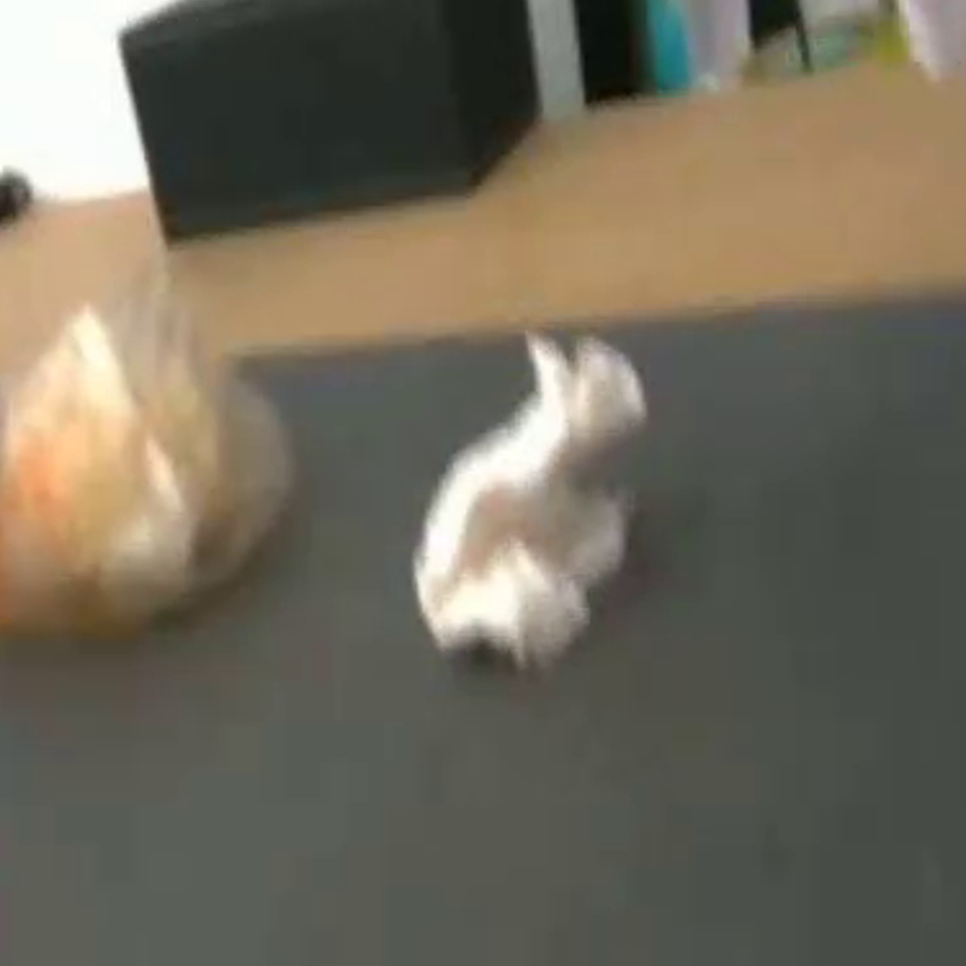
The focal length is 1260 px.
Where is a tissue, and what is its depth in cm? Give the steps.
Position in the image: (529, 513)
Opposite edges: (452, 460), (627, 548)
Size in the image = √((627 − 452)² + (548 − 460)²) = 196 px
Physical size ≈ 5.5 cm
Distance from the camera = focal length × physical size / size in the image = 1260 × 5.5 / 196 = 35.4 cm
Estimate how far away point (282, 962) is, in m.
0.274
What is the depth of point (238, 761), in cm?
33.0
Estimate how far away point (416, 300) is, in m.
0.561
